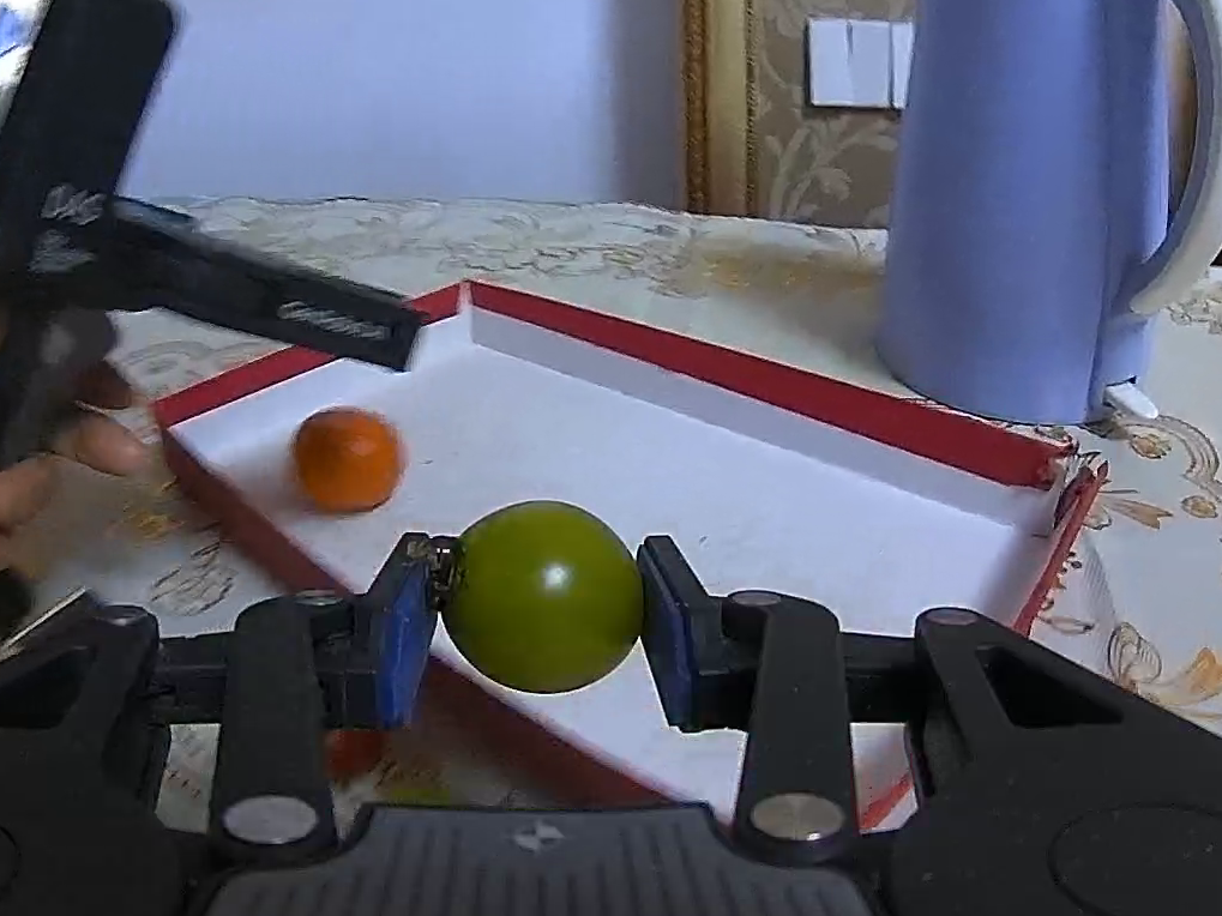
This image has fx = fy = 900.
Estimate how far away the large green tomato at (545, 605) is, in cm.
13.2
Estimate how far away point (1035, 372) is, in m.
0.36
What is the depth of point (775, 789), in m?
0.06
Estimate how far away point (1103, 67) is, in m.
0.31
